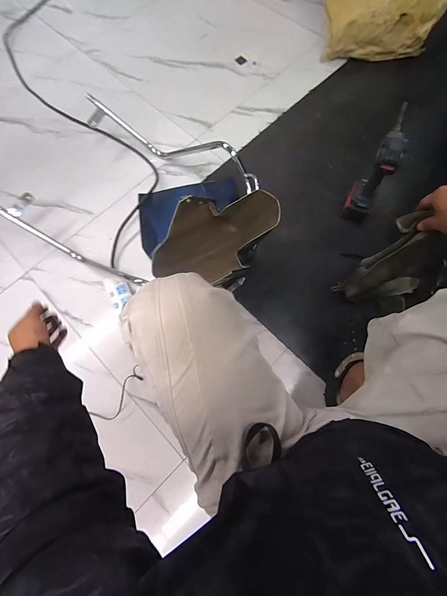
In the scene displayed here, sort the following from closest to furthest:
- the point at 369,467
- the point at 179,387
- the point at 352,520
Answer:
the point at 352,520 → the point at 369,467 → the point at 179,387

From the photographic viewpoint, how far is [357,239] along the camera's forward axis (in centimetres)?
103.1

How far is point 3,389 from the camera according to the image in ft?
1.38

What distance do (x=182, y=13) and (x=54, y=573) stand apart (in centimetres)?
181.9

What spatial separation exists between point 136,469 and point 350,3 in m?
1.68

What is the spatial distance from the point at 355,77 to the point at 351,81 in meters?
0.02

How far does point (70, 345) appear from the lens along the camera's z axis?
853mm

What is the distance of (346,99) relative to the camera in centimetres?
102.1

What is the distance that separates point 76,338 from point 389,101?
131.0 centimetres

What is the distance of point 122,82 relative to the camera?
118.5 centimetres

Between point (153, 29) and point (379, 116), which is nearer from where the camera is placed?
point (379, 116)

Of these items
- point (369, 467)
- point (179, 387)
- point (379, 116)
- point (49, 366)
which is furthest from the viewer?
point (379, 116)

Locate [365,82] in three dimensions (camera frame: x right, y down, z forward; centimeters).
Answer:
(52.4, -79.3, 103.9)

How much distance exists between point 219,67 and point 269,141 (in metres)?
0.42

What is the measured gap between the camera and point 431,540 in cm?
16.1

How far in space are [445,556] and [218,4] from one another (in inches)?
73.20

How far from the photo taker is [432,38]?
48.81 inches

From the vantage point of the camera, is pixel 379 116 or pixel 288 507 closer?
pixel 288 507

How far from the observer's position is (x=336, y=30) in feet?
3.50

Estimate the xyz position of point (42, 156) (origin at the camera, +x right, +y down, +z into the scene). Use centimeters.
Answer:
(-68.1, -53.4, 106.2)

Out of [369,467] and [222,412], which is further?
[222,412]

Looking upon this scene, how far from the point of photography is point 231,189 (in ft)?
3.31

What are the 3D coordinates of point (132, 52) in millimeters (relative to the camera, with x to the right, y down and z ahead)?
(-393, -1056, 1216)
